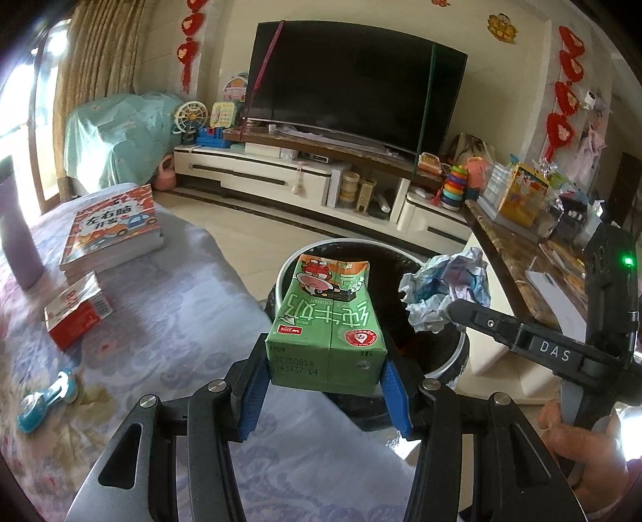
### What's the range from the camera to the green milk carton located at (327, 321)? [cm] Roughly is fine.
around 11 cm

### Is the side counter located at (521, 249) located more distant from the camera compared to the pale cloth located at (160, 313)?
yes

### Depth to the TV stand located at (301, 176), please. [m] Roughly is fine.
around 1.17 m

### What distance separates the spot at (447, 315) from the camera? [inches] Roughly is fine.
around 6 in

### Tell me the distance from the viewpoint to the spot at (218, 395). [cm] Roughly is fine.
around 7 cm

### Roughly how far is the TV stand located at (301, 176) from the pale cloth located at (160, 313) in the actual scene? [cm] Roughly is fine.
around 111 cm

